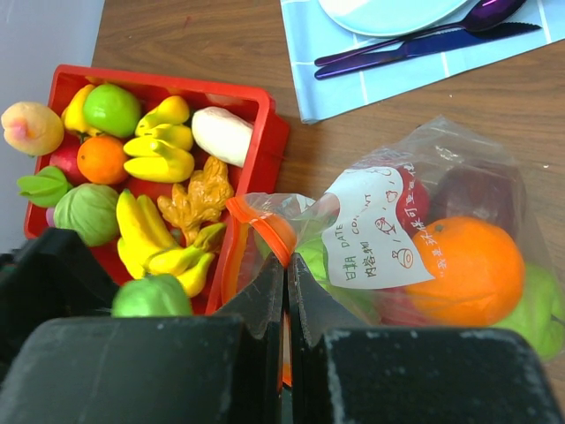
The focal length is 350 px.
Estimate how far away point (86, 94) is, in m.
0.543
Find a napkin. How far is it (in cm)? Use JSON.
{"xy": [314, 35], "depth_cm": 40.9}
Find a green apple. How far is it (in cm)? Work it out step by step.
Position in the image: (110, 109)
Edge pixels: (102, 130), (123, 88)
Size in pixels = sqrt((123 - 102)**2 + (130 - 88)**2) = 47 px
Physical size ~ 6.9 cm
Depth = focal length * physical size / size in pixels = 350 * 6.9 / 47 = 51.4 cm
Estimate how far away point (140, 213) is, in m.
0.483
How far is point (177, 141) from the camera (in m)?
0.429
